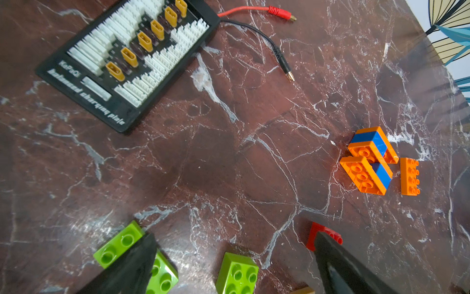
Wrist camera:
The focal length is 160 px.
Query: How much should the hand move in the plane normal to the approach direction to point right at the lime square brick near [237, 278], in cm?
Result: right by 0.3 centimeters, then down by 8.2 centimeters
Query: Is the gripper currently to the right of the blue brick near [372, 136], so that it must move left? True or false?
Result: false
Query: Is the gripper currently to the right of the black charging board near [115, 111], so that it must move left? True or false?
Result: true
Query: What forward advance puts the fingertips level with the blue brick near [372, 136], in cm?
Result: 15.4 centimeters
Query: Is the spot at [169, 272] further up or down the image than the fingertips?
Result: down
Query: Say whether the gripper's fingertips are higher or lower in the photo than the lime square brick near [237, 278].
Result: higher
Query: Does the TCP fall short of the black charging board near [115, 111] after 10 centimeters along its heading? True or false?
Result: false
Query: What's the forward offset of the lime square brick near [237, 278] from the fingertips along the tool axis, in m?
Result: 0.022 meters
